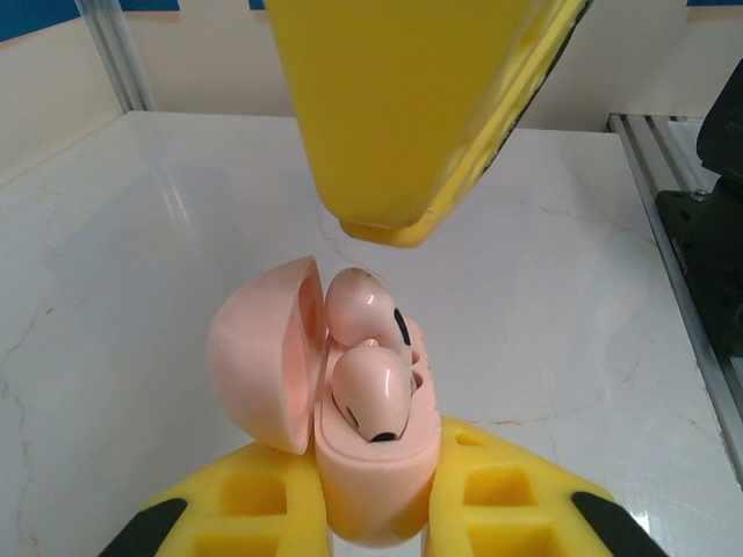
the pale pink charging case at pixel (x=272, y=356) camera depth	7 centimeters
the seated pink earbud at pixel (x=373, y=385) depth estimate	7 centimeters
